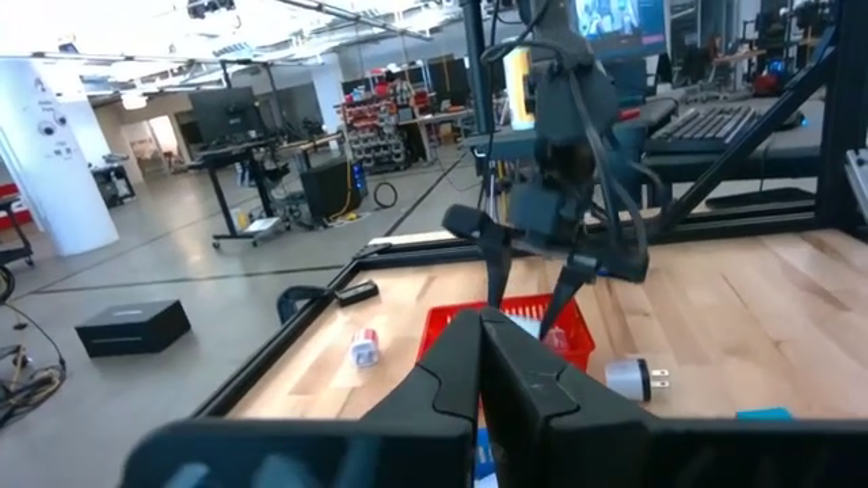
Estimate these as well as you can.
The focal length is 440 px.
- How long is the black box near (137,327) in actual size (cm)?
- 63 cm
